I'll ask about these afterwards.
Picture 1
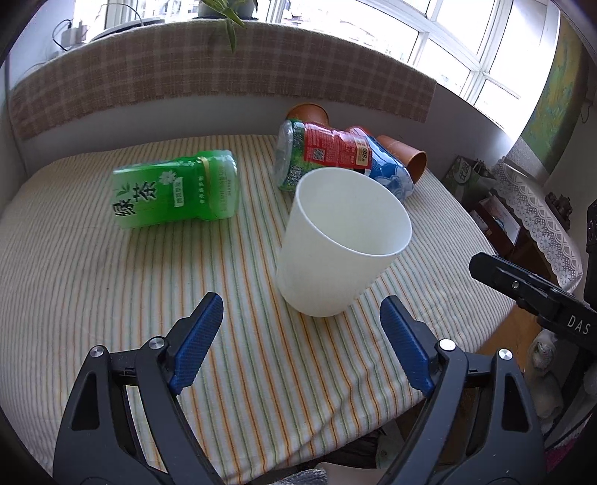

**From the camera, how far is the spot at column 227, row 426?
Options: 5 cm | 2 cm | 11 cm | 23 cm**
11 cm

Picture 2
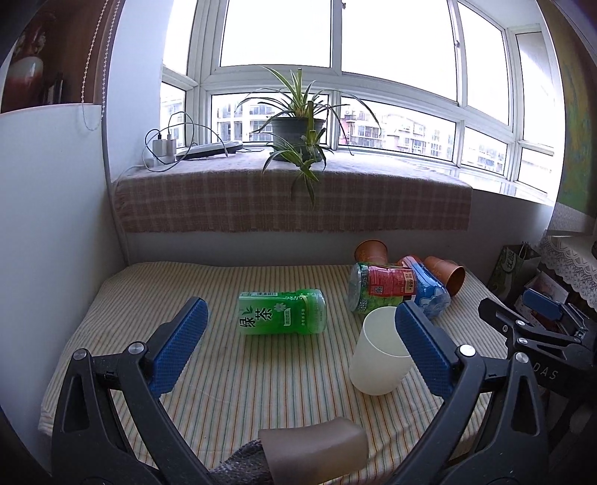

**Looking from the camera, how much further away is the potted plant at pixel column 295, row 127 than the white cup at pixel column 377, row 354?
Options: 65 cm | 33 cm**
33 cm

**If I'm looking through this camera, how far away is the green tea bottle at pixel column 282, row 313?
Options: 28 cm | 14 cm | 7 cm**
28 cm

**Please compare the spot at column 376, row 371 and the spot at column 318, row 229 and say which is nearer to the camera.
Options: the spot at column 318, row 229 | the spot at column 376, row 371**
the spot at column 376, row 371

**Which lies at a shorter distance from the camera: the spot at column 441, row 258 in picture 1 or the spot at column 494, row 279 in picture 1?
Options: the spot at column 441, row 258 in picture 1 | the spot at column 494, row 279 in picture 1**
the spot at column 494, row 279 in picture 1

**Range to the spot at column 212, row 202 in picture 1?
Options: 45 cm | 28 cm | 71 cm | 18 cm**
18 cm

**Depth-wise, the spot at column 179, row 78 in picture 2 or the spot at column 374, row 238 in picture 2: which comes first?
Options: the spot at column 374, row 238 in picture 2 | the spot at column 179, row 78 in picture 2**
the spot at column 374, row 238 in picture 2

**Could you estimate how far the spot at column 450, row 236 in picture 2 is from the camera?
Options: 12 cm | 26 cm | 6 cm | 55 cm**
55 cm

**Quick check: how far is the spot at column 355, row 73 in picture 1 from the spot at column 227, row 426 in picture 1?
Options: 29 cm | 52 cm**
52 cm

